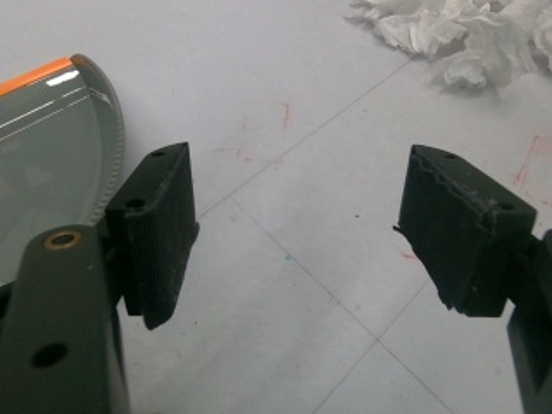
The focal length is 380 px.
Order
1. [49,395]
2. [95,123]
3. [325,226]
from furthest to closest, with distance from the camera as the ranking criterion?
[95,123], [325,226], [49,395]

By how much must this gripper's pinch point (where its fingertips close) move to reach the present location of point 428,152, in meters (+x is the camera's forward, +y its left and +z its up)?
(-0.006, -0.037, 0.010)

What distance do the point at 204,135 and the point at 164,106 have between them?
1.26 inches

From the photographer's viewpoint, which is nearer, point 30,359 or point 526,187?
point 30,359

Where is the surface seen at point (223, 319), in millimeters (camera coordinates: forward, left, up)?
(153, 22, -46)

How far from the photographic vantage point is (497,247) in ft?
0.25

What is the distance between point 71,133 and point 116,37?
0.08 meters

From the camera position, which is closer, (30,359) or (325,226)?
(30,359)

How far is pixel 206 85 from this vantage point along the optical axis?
220mm

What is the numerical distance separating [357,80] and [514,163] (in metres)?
0.10

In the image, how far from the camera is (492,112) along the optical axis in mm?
217

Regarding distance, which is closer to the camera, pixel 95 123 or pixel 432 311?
pixel 432 311

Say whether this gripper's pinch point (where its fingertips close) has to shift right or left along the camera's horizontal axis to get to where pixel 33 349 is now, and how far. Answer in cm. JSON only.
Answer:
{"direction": "left", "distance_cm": 4.0}

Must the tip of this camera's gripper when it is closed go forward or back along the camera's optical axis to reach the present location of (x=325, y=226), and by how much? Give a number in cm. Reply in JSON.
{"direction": "forward", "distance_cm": 6.9}

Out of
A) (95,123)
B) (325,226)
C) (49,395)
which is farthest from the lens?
(95,123)

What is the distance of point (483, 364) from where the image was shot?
14.8 centimetres

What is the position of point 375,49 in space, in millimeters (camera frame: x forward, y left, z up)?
(242, -64, 102)

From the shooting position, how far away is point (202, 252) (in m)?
0.17

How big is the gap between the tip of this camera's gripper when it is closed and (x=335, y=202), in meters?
0.08

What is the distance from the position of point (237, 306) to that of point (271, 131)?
9.6cm

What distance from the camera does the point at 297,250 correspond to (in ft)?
0.56

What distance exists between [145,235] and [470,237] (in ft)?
0.23

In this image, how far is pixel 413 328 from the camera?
6.07 inches

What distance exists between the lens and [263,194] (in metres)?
0.18

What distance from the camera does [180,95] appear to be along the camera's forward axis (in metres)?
0.21

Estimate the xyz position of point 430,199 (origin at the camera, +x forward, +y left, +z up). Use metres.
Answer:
(0.096, -0.040, 0.002)

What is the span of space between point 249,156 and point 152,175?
10.6cm
